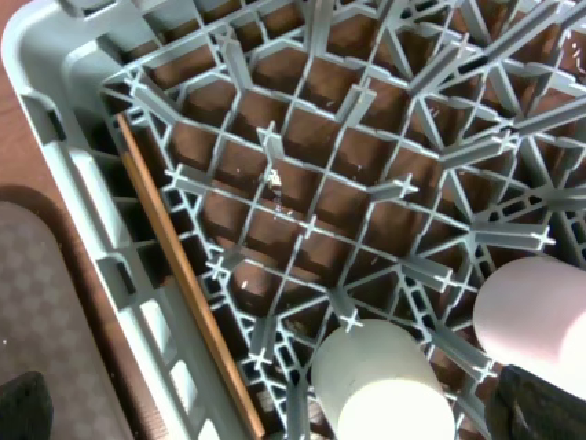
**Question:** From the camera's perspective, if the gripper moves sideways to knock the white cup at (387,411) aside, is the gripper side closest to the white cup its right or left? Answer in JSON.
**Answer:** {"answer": "right"}

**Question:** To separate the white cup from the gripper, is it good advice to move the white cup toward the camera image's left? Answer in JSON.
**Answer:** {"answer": "no"}

